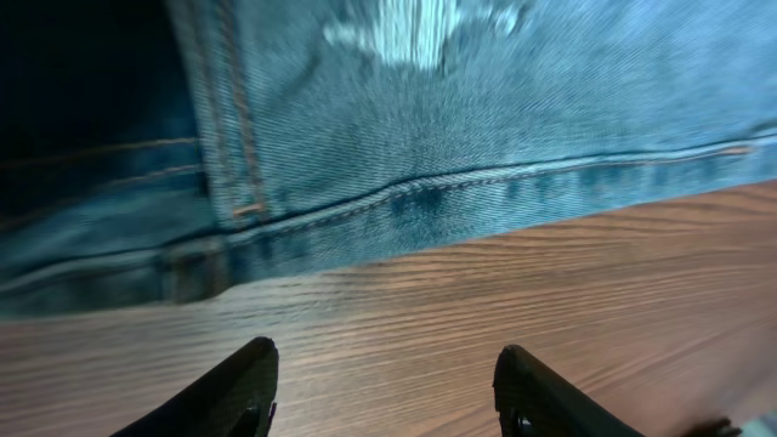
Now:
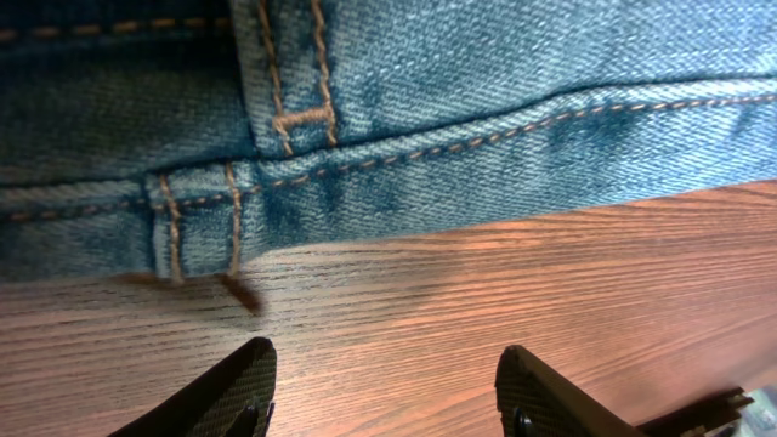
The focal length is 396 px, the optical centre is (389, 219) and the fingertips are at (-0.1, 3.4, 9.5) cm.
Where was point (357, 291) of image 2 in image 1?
[309, 326]
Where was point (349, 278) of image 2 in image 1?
[302, 315]
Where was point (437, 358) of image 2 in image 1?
[391, 386]
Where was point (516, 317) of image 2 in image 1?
[453, 345]
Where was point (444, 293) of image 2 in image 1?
[383, 325]
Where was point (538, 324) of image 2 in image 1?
[476, 352]
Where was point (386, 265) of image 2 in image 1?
[330, 303]
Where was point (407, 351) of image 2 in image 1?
[362, 379]
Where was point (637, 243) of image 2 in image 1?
[540, 275]
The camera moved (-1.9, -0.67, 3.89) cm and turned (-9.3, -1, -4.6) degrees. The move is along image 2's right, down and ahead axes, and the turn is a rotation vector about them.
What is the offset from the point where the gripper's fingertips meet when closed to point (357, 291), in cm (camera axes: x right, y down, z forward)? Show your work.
Same point in image 1: (309, 326)
Lens distortion: small
Without the rotation = (309, 326) rotated by (9.3, 1, 4.6) degrees = (313, 253)
Disparity in x = 313 − 357 = -44 px
Pixels from centre = 313 − 389 = -76 px
Depth = (focal length × move right − pixels from centre × move ahead) ÷ disparity = (396 × (-1.9) − (-76) × 3.89) ÷ (-44) = (-752.4 − (-295.64)) ÷ (-44) = -456.76 ÷ (-44) = 10.4 cm
Right of the camera = (x − centre x) × depth ÷ focal length = (357 − 389) × 10.4 ÷ 396 = -0.8 cm
Down from the camera = (y − centre y) × depth ÷ focal length = (291 − 219) × 10.4 ÷ 396 = 1.9 cm
From the fingertips = (right, down, depth) − fingertips = (-0.8, 1.9, 10.4) − (-0.1, 3.4, 9.5) = (-0.7, -1.5, 0.9) cm
Between the fingers? maybe
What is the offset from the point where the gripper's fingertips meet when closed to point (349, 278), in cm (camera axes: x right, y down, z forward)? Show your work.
Same point in image 1: (302, 315)
Lens distortion: small
Without the rotation = (302, 315) rotated by (9.3, 1, 4.6) degrees = (307, 242)
Disparity in x = 307 − 349 = -42 px
Pixels from centre = 307 − 389 = -82 px
Depth = (focal length × move right − pixels from centre × move ahead) ÷ disparity = (396 × (-1.9) − (-82) × 3.89) ÷ (-42) = (-752.4 − (-318.98)) ÷ (-42) = -433.42 ÷ (-42) = 10.3 cm
Right of the camera = (x − centre x) × depth ÷ focal length = (349 − 389) × 10.3 ÷ 396 = -1.0 cm
Down from the camera = (y − centre y) × depth ÷ focal length = (278 − 219) × 10.3 ÷ 396 = 1.5 cm
From the fingertips = (right, down, depth) − fingertips = (-1.0, 1.5, 10.3) − (-0.1, 3.4, 9.5) = (-0.9, -1.9, 0.8) cm
Between the fingers? no
